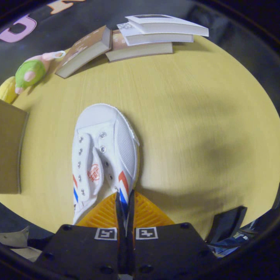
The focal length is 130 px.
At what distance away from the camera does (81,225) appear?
0.069 meters

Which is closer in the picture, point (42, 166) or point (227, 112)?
point (227, 112)

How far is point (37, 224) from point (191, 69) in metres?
0.586

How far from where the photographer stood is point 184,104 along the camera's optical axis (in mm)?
207

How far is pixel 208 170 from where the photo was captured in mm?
172

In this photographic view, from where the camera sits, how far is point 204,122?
0.634 ft

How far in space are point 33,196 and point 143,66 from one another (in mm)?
448

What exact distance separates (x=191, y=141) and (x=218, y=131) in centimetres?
5.5

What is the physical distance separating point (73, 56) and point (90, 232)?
0.380 m

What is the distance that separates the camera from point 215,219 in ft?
0.442

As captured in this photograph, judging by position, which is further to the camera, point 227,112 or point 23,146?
point 23,146

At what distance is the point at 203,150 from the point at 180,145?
4.0 cm

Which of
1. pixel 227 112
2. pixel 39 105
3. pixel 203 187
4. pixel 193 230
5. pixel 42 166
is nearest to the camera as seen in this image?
pixel 193 230

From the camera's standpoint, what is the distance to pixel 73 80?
0.881 feet

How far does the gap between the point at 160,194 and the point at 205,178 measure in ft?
0.247

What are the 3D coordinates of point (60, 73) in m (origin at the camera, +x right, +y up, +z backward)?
(-0.207, 0.216, -0.252)

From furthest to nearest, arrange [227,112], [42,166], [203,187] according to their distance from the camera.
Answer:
1. [42,166]
2. [227,112]
3. [203,187]

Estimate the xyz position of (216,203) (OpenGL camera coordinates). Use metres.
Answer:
(0.125, -0.112, -0.153)

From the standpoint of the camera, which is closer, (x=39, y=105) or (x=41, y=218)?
(x=41, y=218)

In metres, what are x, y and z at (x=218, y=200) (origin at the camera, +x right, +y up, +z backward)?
(0.129, -0.106, -0.153)

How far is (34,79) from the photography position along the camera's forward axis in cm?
26.9

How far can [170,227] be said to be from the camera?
6.5cm

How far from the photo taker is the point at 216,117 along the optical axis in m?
0.192
